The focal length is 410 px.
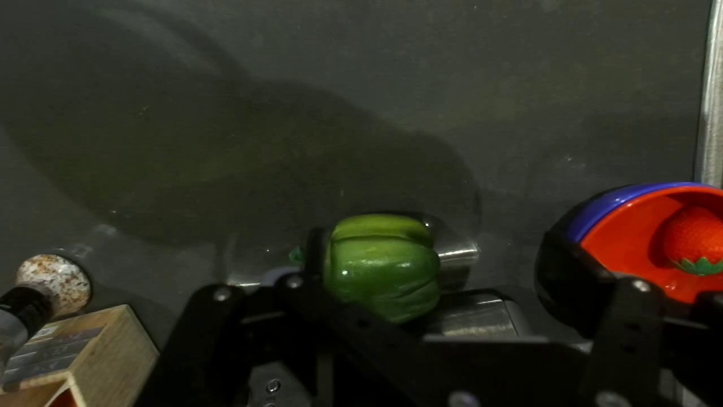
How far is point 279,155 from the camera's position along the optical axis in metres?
0.33

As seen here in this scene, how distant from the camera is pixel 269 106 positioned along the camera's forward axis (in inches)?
12.46

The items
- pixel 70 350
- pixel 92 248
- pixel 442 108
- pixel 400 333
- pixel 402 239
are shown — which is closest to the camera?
pixel 400 333

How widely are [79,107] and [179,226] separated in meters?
0.12

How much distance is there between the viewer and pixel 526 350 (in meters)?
0.09

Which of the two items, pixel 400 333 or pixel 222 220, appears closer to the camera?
pixel 400 333

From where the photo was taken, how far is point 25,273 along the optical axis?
355mm

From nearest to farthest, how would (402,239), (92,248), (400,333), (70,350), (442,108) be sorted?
1. (400,333)
2. (402,239)
3. (442,108)
4. (70,350)
5. (92,248)

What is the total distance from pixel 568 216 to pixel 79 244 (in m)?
0.42

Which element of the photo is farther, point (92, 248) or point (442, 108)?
point (92, 248)

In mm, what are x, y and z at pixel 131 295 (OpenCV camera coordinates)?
(-216, 85, 387)

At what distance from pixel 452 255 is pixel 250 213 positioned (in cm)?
17.8

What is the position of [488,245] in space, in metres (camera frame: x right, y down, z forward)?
(0.109, 0.035, 0.359)

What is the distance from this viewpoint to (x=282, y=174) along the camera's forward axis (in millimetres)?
337

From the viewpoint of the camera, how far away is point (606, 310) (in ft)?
0.32

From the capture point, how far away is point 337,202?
0.35m

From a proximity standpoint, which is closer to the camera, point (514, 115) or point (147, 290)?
point (514, 115)

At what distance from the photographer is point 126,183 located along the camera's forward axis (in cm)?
34.4

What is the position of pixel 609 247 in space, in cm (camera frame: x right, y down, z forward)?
(20.4, 3.5, 34.4)

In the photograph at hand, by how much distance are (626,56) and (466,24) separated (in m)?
0.12

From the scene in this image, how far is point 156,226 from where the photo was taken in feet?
1.18

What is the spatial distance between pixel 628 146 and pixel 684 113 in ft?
0.14

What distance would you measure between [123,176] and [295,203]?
14.3 cm
